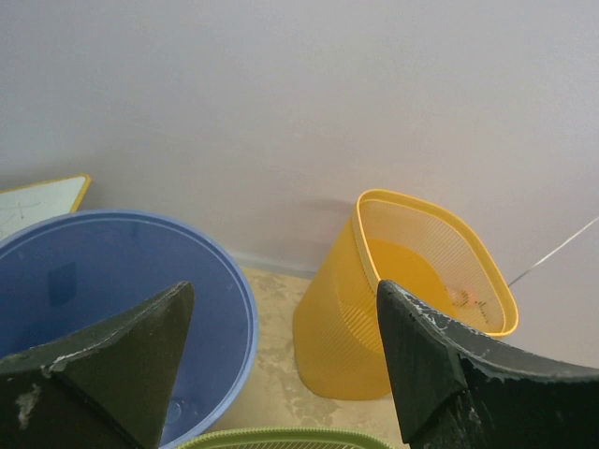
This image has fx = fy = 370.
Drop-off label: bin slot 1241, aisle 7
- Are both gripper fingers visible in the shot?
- yes, both
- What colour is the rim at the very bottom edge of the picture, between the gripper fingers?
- green
- Quick one: the blue bowl seen at (112, 299) or the spot at (545, 321), which is farther out from the camera? Use a full sentence.
- Depth comparison of the spot at (545, 321) and the blue bowl seen at (112, 299): the farther is the spot at (545, 321).
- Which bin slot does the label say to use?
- The label says bin slot 1241.
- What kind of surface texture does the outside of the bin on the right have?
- fine ribbed or mesh-like
- Is the spot at (333, 325) less than 90 cm away from where the picture was taken? Write 1 for yes and 0 for no.
- 1
- What's the camera's distance to the spot at (298, 354)? Use a full sentence.
- From the viewpoint of this photo, the spot at (298, 354) is 64.5 cm away.
- What's the depth of the spot at (293, 68) in this frame? Use a full sentence.
- The spot at (293, 68) sits 52.0 cm from the camera.
